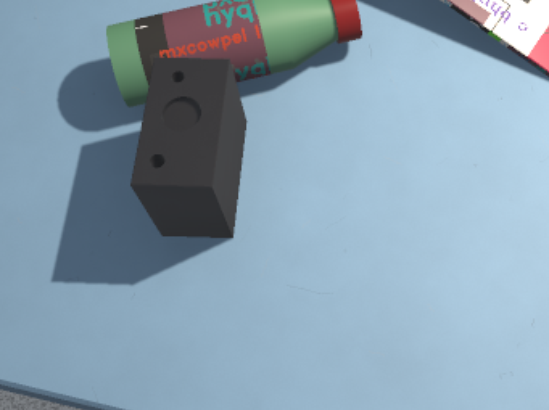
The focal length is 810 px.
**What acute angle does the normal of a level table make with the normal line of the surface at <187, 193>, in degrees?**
89

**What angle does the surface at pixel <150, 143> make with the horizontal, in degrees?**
0

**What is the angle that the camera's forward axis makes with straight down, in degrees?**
24

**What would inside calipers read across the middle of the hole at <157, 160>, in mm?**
7

